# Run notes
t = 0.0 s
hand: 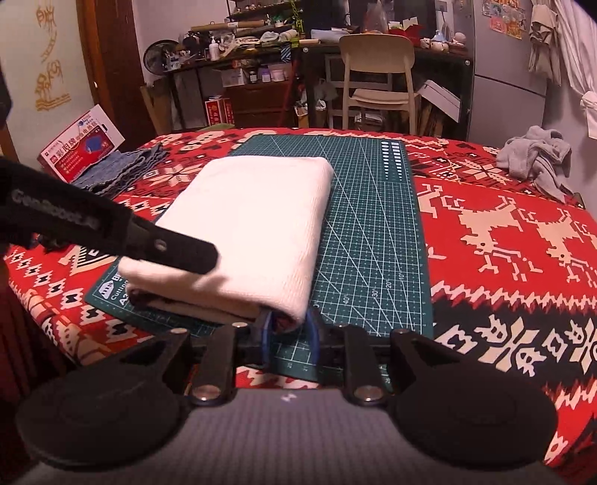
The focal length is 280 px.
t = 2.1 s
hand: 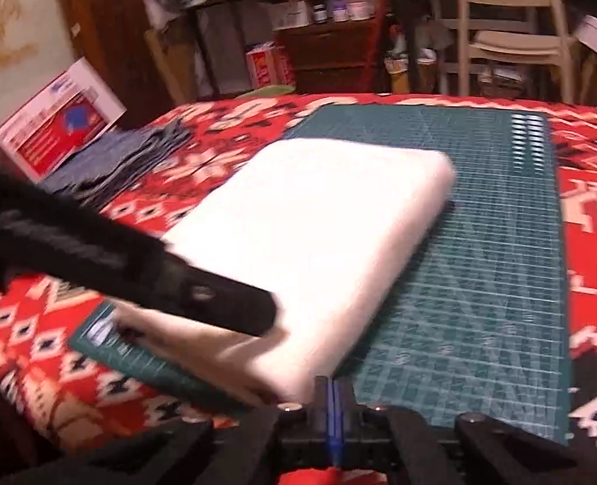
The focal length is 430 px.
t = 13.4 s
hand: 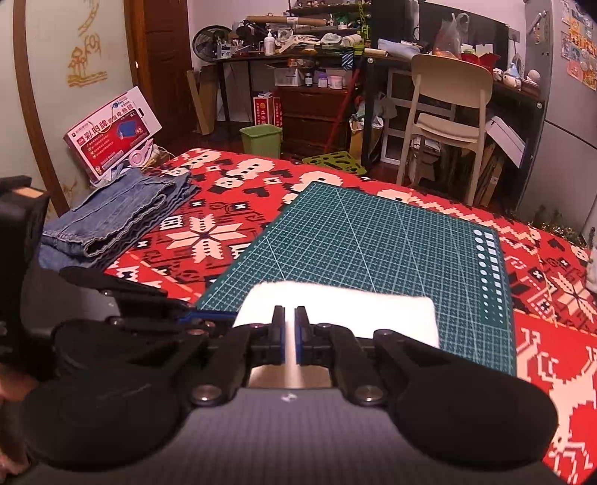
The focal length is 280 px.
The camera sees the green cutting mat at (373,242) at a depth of 31 cm.
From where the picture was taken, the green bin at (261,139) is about 159 cm away.
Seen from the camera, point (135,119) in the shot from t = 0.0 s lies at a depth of 216 cm.
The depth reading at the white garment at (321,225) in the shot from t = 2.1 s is 24 cm.
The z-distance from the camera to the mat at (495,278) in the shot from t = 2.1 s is 23 cm.
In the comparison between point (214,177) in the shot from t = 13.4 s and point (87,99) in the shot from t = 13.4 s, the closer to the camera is point (214,177) in the shot from t = 13.4 s.
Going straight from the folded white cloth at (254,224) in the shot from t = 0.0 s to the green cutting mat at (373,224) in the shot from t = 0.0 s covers 12 cm.
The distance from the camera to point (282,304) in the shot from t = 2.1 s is 20 cm.
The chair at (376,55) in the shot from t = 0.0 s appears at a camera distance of 97 cm.
